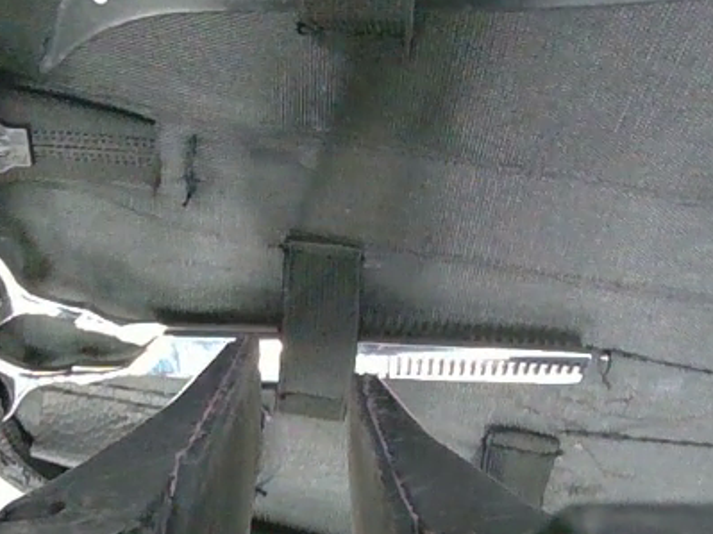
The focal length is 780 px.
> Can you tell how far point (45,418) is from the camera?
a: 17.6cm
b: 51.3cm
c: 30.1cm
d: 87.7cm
a
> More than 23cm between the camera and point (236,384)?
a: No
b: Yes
a
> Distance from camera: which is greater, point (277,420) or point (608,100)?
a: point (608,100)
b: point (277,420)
b
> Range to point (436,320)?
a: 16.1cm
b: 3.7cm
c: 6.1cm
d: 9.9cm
a
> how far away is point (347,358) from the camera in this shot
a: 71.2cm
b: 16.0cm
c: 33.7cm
b
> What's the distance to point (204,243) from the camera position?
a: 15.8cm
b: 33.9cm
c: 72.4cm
a
